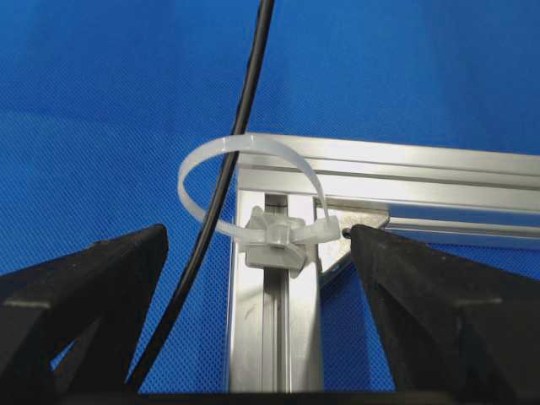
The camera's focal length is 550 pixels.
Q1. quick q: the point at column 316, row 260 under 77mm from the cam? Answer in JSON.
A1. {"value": false}

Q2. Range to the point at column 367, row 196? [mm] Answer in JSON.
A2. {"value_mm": 206}

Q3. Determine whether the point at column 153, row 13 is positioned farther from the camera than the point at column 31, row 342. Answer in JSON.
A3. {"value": true}

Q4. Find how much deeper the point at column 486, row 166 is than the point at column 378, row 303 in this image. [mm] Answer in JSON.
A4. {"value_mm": 84}

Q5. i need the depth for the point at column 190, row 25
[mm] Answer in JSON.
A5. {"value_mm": 289}

